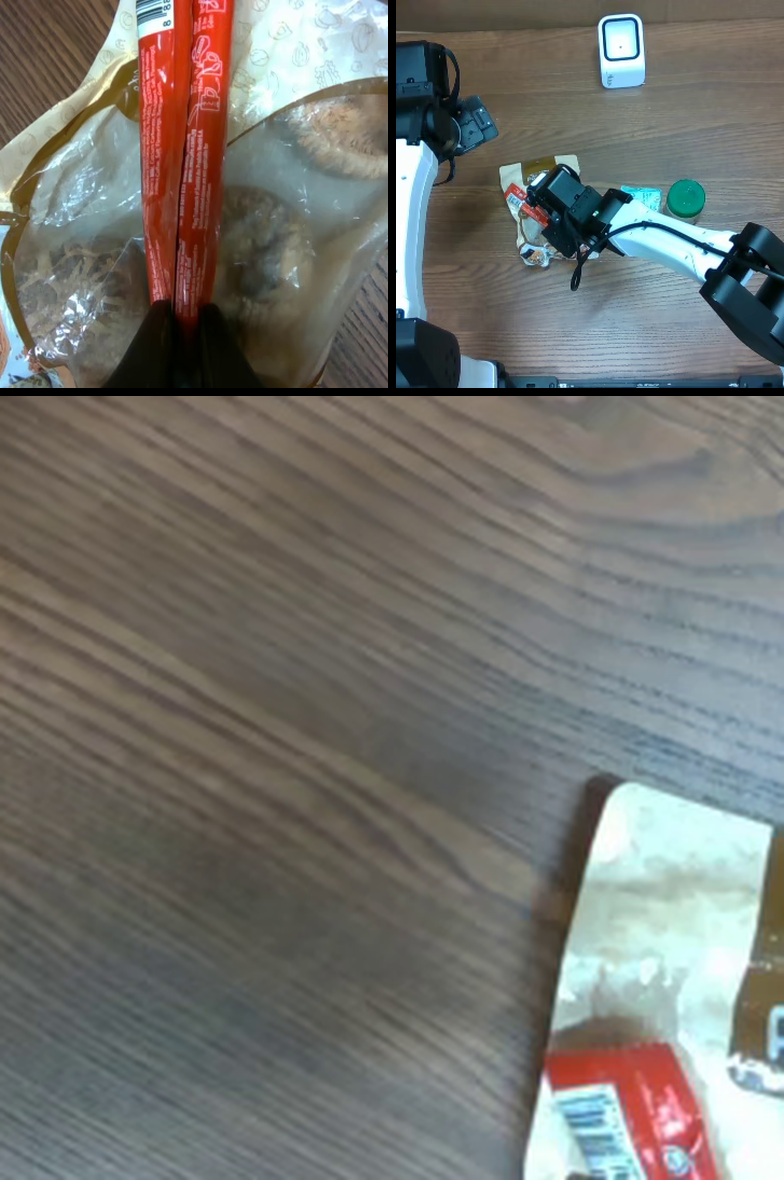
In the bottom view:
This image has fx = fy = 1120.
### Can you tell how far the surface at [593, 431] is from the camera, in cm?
29.5 cm.

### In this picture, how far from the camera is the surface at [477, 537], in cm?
29.8 cm.

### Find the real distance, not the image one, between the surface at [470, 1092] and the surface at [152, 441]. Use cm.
19.6 cm.

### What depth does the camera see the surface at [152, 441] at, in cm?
30.0 cm.

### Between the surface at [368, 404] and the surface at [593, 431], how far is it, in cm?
6.2 cm.

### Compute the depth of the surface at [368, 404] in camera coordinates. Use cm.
29.7 cm.

